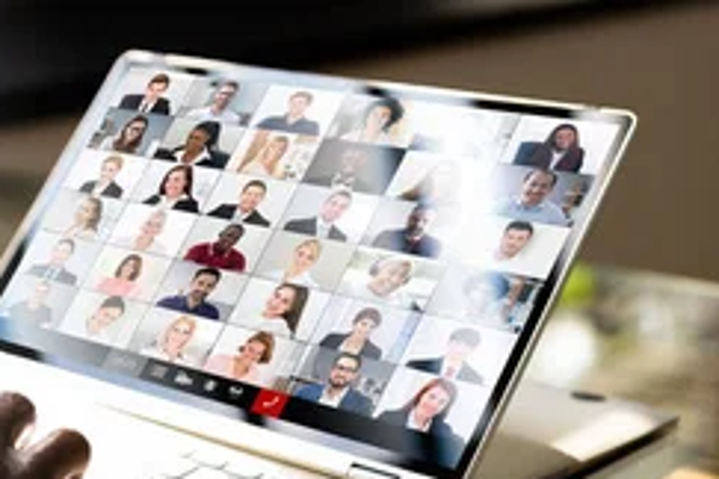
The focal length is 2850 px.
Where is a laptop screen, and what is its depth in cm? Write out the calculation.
Pixel: (306, 252)
Edge pixels: (10, 258), (578, 240)
Apparent size = √((578 − 10)² + (258 − 240)²) = 568 px
Physical size ≈ 28.3 cm
Depth = focal length × physical size ÷ apparent size = 2850 × 28.3 ÷ 568 = 142.0 cm
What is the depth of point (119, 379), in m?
1.451
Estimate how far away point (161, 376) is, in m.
1.436
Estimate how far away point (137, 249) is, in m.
1.481
